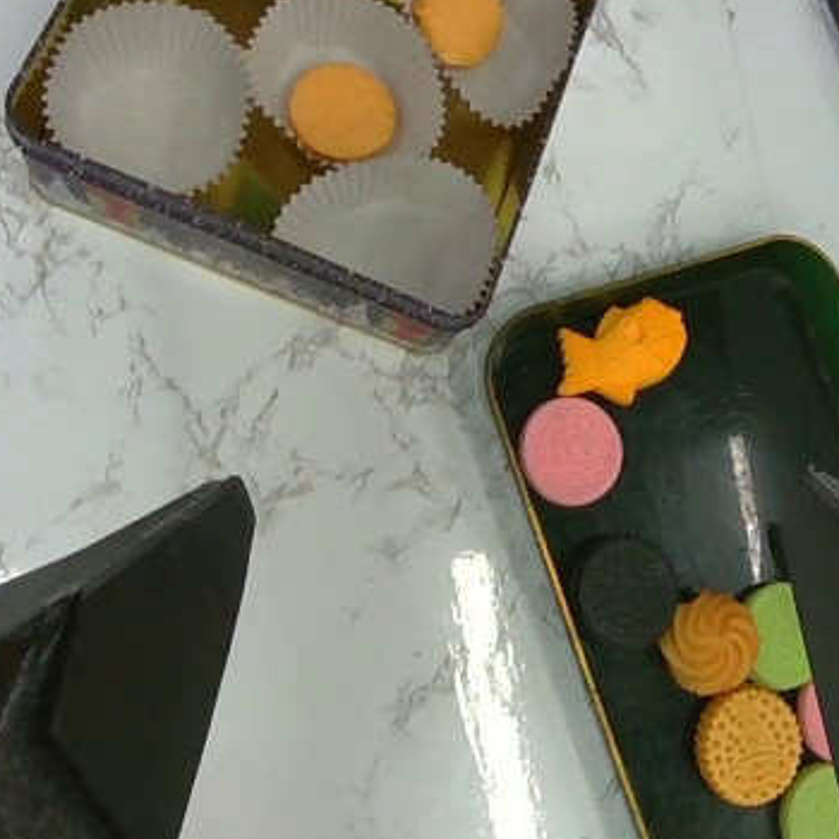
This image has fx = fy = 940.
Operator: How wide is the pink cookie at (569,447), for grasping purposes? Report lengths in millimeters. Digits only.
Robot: 43
